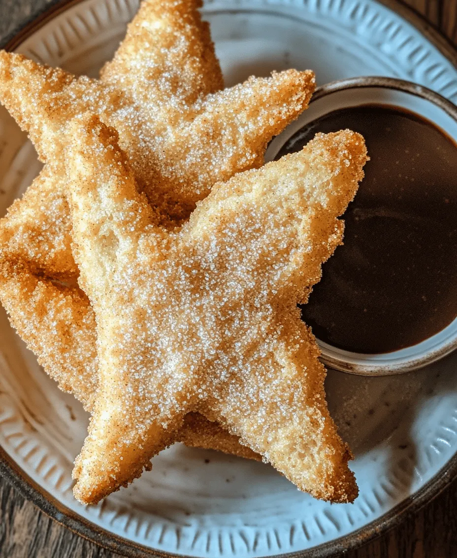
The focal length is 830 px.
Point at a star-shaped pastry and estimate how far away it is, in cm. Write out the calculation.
Location: (211, 311)
Endpoints: (213, 188), (213, 419)
Apparent span = 419 - 188 = 231 px
Physical span ≈ 5.8 cm
Distance from the camera = focal length × physical span / apparent span = 830 × 5.8 / 231 = 20.8 cm
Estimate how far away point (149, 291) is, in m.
0.204
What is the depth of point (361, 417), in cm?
25.5
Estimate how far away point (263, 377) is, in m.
0.209
